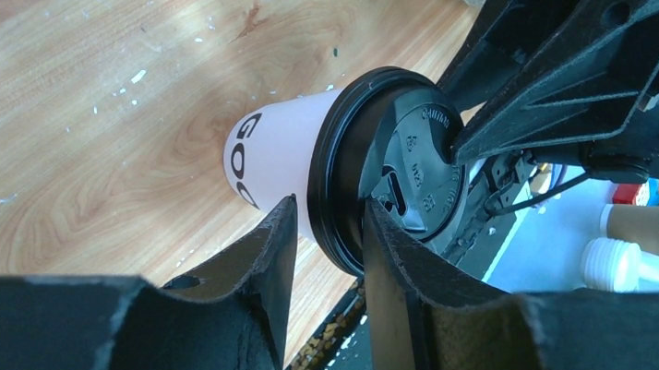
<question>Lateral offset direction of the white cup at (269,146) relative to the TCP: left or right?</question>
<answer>left</answer>
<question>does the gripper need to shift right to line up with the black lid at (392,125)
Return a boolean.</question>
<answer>True</answer>
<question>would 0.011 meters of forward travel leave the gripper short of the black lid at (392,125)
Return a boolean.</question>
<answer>True</answer>
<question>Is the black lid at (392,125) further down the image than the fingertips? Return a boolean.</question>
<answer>False</answer>
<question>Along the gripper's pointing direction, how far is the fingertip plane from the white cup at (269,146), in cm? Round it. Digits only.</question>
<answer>4</answer>
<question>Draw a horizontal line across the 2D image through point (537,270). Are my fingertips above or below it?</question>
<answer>Above</answer>
